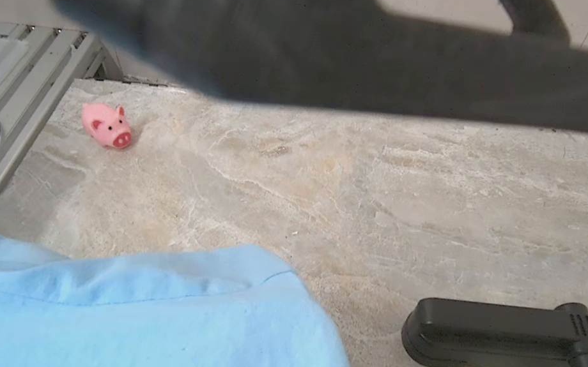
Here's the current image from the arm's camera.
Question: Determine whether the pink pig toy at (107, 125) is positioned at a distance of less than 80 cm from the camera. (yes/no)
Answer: Yes

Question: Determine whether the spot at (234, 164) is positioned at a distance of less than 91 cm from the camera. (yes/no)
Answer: Yes

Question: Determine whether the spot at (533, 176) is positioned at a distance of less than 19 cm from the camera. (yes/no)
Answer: No

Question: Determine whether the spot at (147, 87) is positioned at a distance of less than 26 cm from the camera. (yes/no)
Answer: No

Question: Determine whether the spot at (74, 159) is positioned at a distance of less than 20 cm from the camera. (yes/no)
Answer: No

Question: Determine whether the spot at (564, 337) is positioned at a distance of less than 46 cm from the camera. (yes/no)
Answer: Yes

